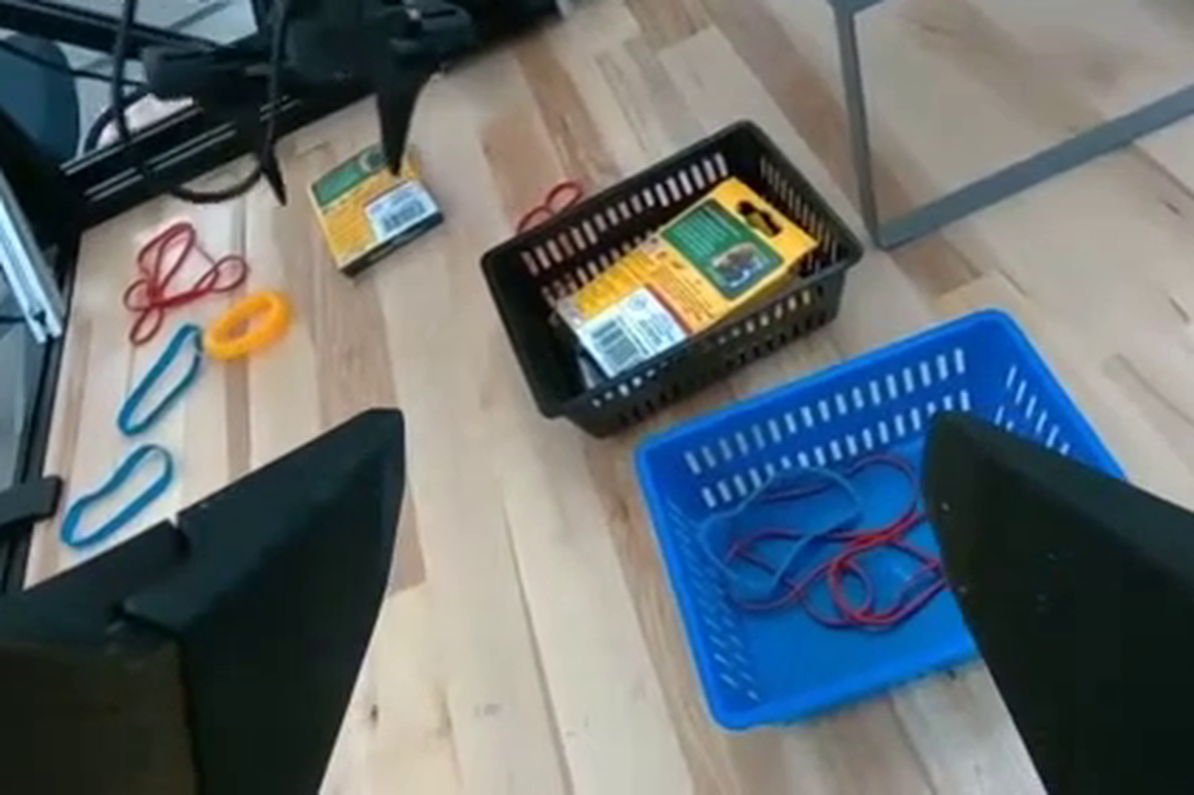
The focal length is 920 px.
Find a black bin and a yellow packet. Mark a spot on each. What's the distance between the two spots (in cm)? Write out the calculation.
Black bin: at (536, 270), depth ≈ 47.2 cm
Yellow packet: at (725, 253), depth ≈ 44.3 cm
Difference across the image ≈ 9.3 cm
Depth difference = 47.2 − 44.3 = 2.9 cm
Distance = √(difference across the image² + depth difference²) = √(9.3² + 2.9²) = 9.7 cm
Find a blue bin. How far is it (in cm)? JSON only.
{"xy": [782, 666], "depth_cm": 34.6}
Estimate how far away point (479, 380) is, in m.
0.487
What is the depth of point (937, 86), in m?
0.512
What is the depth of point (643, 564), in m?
0.393
